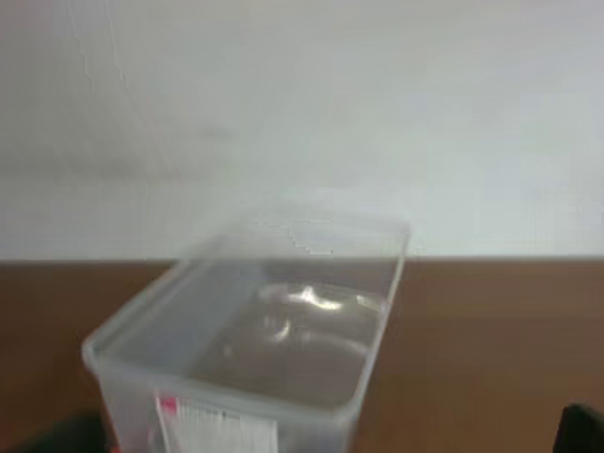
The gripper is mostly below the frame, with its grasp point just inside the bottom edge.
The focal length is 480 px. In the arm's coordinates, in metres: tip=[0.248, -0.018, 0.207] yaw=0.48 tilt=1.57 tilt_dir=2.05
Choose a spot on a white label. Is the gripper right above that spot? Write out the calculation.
White label: pixel (224, 440)
Spot straight below the gripper: below the image
Error right in the image ≈ -0.057 m
Error up in the image ≈ 0.144 m
Image right, in the arm's axes = (cos(yaw), sin(yaw)) = (cos(0.48), sin(0.48)) = (0.887, 0.462)
Image up, in the arm's axes = (-sin(yaw), cos(yaw)) = (-0.462, 0.887)
Move = error right × image right + error up × image up = -0.057 × (0.887, 0.462) + 0.144 × (-0.462, 0.887) = (-0.117, 0.101) m
New position = tip + move = (0.248, -0.018) + (-0.117, 0.101) = (0.131, 0.083) m
Distance to move = √((-0.117)² + 0.101²) = 0.155 m
Lined up (within 0.02 m)? 0.155 ≥ 0.02, so no
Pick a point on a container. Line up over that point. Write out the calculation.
Container: pixel (231, 358)
Spot straight below the gripper: below the image
Error right in the image ≈ -0.085 m
Error up in the image ≈ 0.298 m
Image right, in the arm's axes = (cos(yaw), sin(yaw)) = (cos(0.48), sin(0.48)) = (0.887, 0.462)
Image up, in the arm's axes = (-sin(yaw), cos(yaw)) = (-0.462, 0.887)
Move = error right × image right + error up × image up = -0.085 × (0.887, 0.462) + 0.298 × (-0.462, 0.887) = (-0.213, 0.225) m
New position = tip + move = (0.248, -0.018) + (-0.213, 0.225) = (0.035, 0.207) m
Distance to move = √((-0.213)² + 0.225²) = 0.310 m
Already lined up (within 0.02 m)? 0.310 ≥ 0.02, so no
